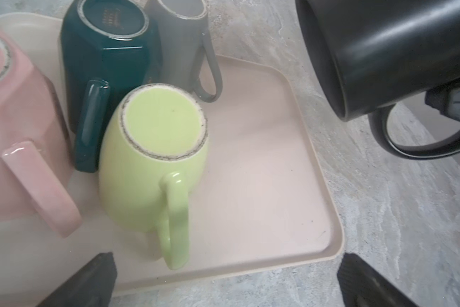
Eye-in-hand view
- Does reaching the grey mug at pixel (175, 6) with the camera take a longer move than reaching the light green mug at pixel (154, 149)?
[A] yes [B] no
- A
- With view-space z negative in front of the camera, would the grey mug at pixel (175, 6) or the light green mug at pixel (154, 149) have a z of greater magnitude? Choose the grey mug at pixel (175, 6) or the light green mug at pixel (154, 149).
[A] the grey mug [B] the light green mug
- A
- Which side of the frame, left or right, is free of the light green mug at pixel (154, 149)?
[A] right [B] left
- A
